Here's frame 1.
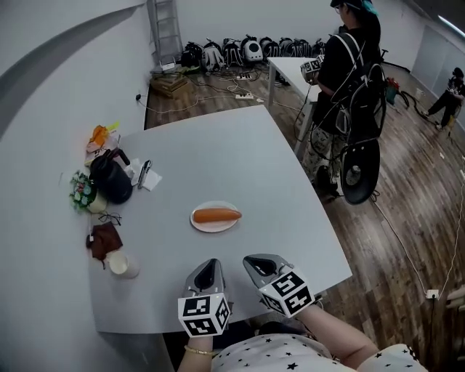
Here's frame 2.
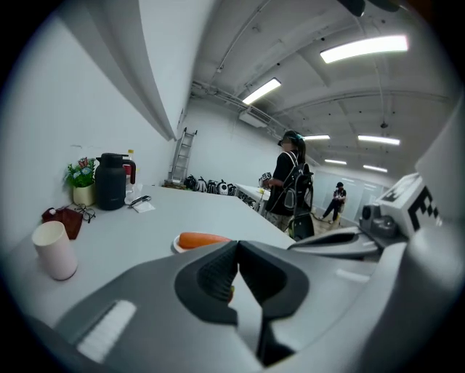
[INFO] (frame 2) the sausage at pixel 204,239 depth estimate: 29 centimetres
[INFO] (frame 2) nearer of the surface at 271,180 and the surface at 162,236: the surface at 162,236
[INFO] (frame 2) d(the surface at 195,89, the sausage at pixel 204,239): 382 centimetres
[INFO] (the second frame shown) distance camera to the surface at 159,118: 115 centimetres
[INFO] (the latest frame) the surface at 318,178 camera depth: 494 centimetres
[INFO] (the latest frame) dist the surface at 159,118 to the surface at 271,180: 159 centimetres
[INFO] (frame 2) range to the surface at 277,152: 455 centimetres
